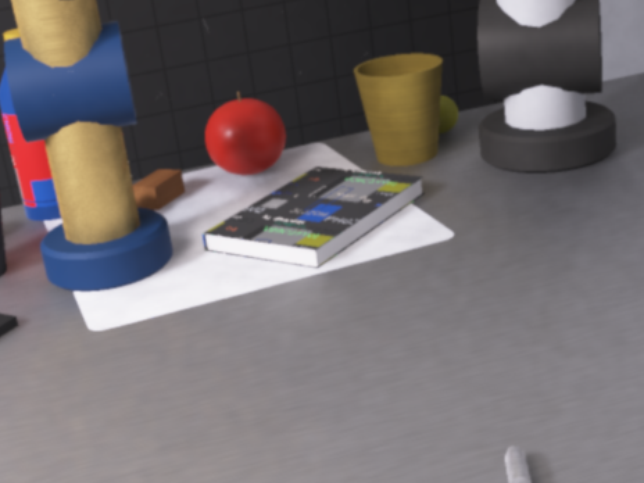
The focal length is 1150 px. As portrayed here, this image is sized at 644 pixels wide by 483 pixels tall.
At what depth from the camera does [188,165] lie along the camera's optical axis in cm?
153.2

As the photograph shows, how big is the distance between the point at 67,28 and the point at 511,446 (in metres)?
0.468

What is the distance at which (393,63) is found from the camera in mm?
1170

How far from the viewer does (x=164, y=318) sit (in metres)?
0.878

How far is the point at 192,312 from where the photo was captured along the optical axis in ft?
2.892

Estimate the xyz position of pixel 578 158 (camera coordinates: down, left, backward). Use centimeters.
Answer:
(-7.5, -23.2, -106.1)

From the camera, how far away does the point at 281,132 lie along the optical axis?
1153 millimetres

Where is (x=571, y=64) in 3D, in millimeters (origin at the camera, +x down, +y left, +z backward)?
(-158, -221, -1037)

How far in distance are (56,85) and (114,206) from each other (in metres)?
0.114

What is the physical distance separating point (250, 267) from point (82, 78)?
0.206m

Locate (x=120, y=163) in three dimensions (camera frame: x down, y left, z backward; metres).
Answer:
(-0.065, 0.167, -0.940)

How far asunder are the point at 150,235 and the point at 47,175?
20.7cm

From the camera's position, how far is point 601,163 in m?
1.075

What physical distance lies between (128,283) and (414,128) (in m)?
0.338

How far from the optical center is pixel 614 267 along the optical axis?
0.865 metres

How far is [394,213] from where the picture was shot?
40.16 inches

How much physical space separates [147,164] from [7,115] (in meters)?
0.431

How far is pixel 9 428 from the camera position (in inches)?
29.49
